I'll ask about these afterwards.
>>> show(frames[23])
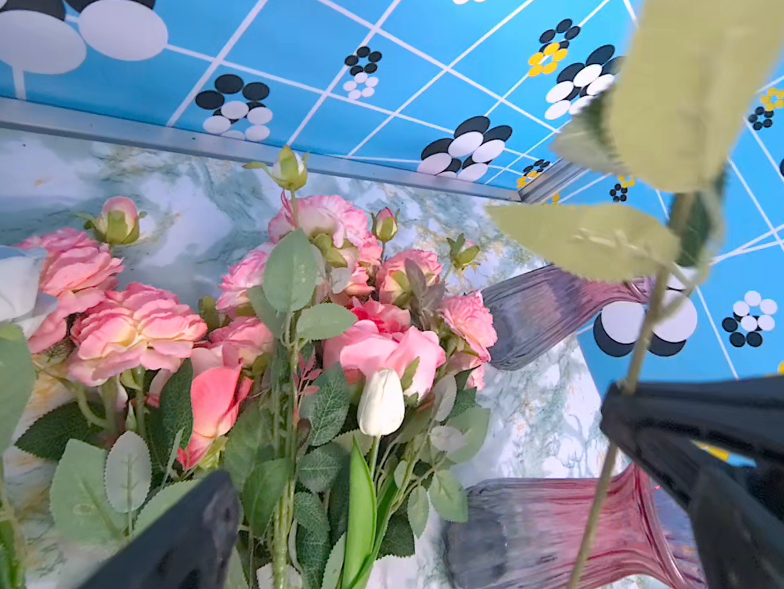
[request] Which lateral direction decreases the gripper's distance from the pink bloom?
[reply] Left
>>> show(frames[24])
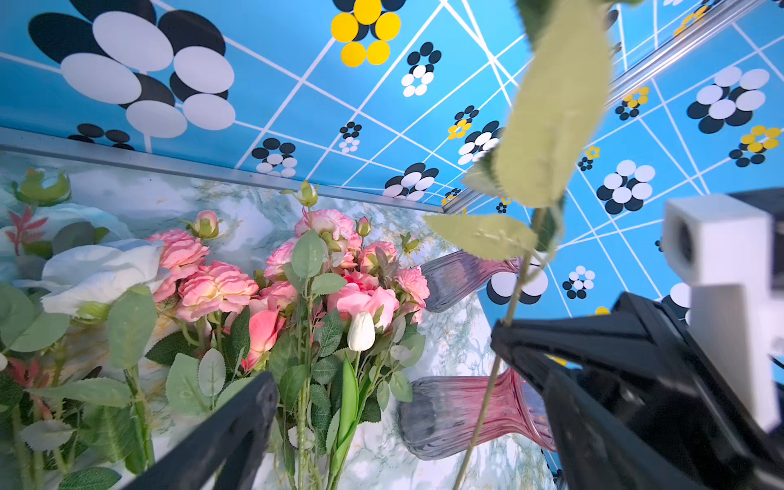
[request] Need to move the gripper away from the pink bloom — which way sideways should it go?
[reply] Right
